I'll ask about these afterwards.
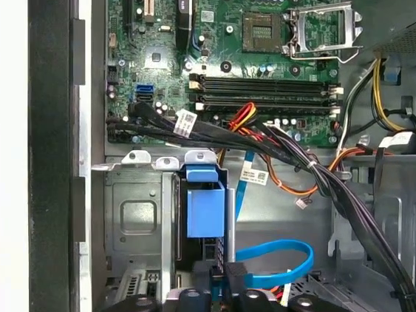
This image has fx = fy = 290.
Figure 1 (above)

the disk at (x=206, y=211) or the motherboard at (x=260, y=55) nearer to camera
The disk is nearer.
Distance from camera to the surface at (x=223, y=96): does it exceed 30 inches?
Nope
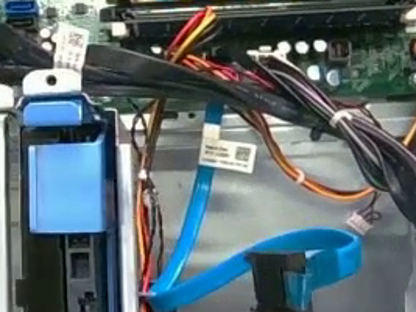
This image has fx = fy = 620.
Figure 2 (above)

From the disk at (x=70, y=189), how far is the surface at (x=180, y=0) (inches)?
I get 6.6 inches.
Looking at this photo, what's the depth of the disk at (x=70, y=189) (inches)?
6.9 inches, roughly.
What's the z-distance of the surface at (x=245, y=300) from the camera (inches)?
Approximately 13.1 inches.
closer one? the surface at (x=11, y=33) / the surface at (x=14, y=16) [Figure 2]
The surface at (x=11, y=33) is in front.
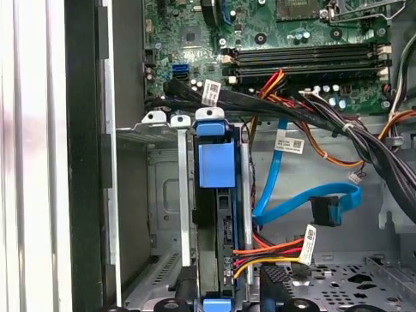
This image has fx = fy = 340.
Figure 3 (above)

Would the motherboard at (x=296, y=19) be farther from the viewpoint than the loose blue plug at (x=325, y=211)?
Yep
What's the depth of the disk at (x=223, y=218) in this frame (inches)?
Roughly 8.1 inches.
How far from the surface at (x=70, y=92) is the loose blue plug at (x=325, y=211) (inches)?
roughly 6.0 inches
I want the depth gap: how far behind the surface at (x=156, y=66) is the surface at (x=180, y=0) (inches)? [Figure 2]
That's about 2.7 inches.
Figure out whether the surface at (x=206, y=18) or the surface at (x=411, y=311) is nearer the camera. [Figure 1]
The surface at (x=411, y=311), I think.
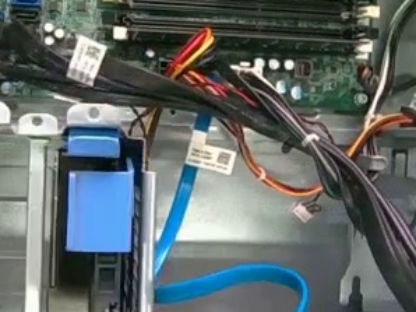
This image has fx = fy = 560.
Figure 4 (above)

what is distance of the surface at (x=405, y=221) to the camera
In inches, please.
Approximately 10.5 inches.
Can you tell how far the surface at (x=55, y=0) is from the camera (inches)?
It's 11.9 inches away.
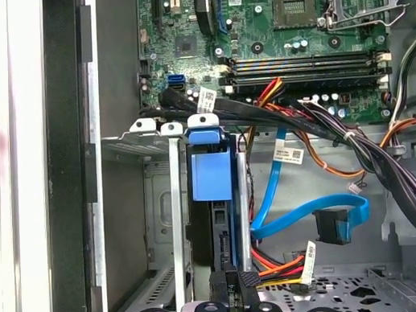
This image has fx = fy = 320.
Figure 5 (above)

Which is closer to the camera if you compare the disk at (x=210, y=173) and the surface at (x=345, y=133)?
the disk at (x=210, y=173)
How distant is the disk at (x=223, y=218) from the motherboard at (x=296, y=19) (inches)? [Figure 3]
Somewhere around 9.1 inches.
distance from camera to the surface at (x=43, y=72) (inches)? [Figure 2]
Looks like 6.9 inches.
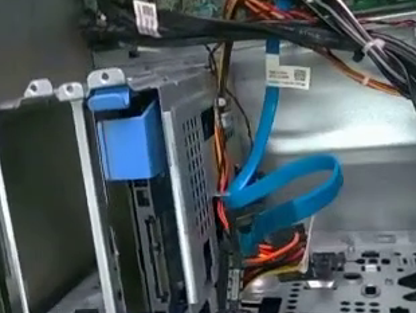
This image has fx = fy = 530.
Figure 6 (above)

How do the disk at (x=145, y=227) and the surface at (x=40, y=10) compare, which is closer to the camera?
The disk at (x=145, y=227), I think.
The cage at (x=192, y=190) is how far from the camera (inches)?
The cage at (x=192, y=190) sits about 10.0 inches away.
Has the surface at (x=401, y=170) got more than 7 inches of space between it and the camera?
Yep
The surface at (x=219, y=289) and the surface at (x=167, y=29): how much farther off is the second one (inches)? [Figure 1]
Roughly 5.5 inches farther from the camera.
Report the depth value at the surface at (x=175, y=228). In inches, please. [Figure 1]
It's about 6.3 inches away.
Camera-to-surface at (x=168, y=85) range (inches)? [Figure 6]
The camera is 9.4 inches from the surface at (x=168, y=85).
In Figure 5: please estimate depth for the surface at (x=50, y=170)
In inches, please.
Looks like 6.5 inches.
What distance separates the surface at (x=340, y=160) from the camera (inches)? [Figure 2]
It's 13.2 inches away.
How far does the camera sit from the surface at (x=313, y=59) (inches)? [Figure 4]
About 13.3 inches.
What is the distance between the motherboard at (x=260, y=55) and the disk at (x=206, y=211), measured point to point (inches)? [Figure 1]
Close to 8.2 inches.
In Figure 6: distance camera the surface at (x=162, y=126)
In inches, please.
Around 9.2 inches.
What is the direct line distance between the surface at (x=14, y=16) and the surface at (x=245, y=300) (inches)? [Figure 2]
Best guess: 7.6 inches.
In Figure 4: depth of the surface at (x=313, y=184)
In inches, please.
Approximately 13.8 inches.
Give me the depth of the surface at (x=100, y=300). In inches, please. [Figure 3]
The surface at (x=100, y=300) sits about 7.5 inches away.
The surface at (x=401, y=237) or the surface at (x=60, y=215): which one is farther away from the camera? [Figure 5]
The surface at (x=401, y=237) is the more distant one.
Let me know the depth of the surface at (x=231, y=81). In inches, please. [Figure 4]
It's 11.0 inches away.
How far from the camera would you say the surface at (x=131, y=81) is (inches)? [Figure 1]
11.4 inches, roughly.
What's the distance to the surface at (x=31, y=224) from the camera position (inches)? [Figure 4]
Roughly 6.9 inches from the viewpoint.
